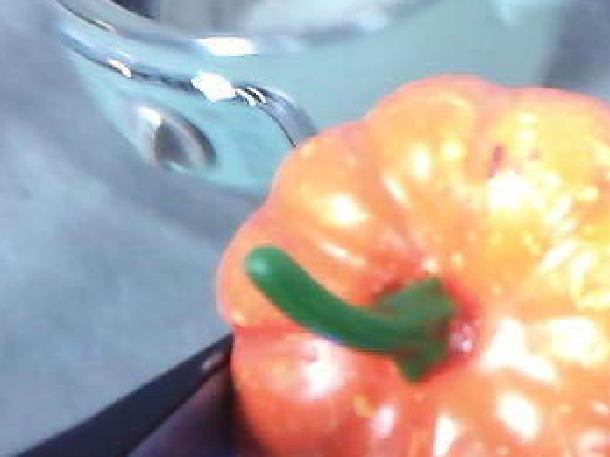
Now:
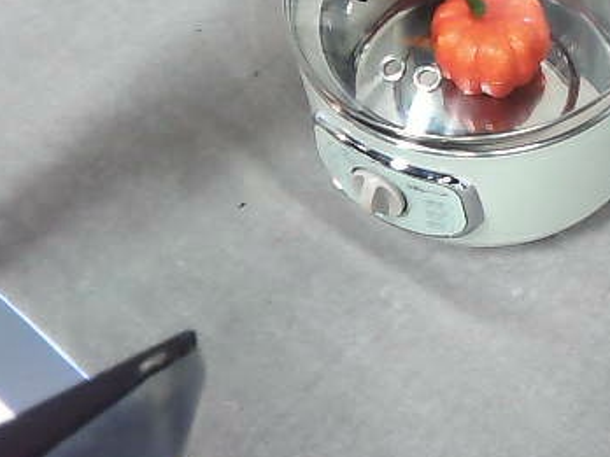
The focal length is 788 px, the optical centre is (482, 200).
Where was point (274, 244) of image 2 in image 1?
[67, 240]
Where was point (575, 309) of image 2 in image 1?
hidden
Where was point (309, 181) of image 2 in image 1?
[115, 152]
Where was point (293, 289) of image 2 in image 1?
[94, 297]
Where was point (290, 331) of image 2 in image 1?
[89, 355]
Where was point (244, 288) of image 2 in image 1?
[25, 303]
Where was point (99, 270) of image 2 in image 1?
out of view
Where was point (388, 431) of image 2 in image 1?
out of view
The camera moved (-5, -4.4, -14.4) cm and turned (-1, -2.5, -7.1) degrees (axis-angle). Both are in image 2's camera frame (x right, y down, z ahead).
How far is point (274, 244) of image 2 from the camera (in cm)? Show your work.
Match in image 1: (67, 240)
Lens distortion: small
Corrected for the turn = (67, 240) rotated by (1, 2.5, 7.1) degrees = (109, 177)
Shift in x = 109 - 274 = -165 px
Pixels from centre = 109 - 482 = -373 px
Depth = (focal length * move right - pixels from centre * move ahead) / shift = (788 * (-5) - (-373) * (-14.4)) / (-165) = (-3940 - 5371.2) / (-165) = -9311.2 / (-165) = 56.4 cm
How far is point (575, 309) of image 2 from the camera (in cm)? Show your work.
Match in image 1: hidden, so can't triangulate
Depth ≈ 53.2 cm
